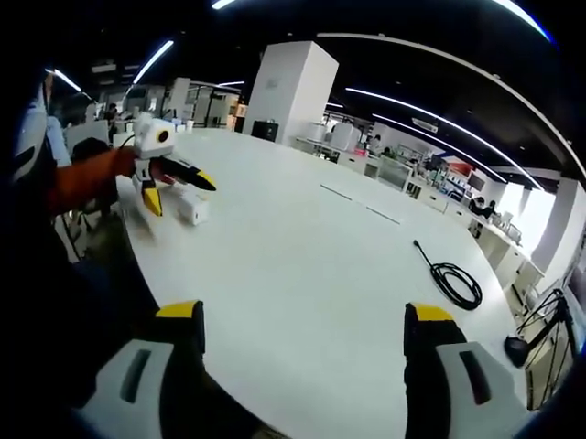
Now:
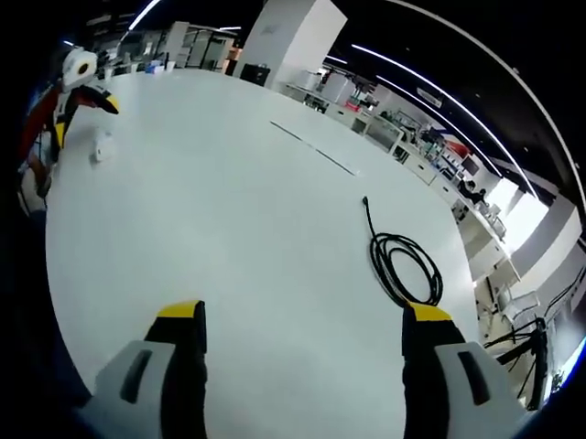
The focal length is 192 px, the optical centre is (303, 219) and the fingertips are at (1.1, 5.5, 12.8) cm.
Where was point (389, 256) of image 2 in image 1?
[445, 278]
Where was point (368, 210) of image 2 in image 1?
[421, 250]
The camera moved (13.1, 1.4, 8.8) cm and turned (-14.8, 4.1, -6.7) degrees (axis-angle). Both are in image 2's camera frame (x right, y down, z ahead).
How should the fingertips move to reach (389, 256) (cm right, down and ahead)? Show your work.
Same point in image 1: (445, 278)
Lens distortion: too large to triangulate
Depth by eye ≈ 26.2 cm
Right of the camera ≈ 12.7 cm
Down from the camera ≈ 5.6 cm
From the fingertips = (right, down, depth) - fingertips = (12.7, 5.6, 26.2) - (1.1, 5.5, 12.8) = (11.6, 0.1, 13.4) cm
Between the fingers? no
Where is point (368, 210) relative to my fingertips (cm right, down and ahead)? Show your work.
Same point in image 1: (421, 250)
Lens distortion: too large to triangulate
Depth by eye ≈ 32.8 cm
Right of the camera ≈ 11.5 cm
Down from the camera ≈ -1.5 cm
From the fingertips = (right, down, depth) - fingertips = (11.5, -1.5, 32.8) - (1.1, 5.5, 12.8) = (10.4, -7.0, 20.0) cm
Between the fingers? no
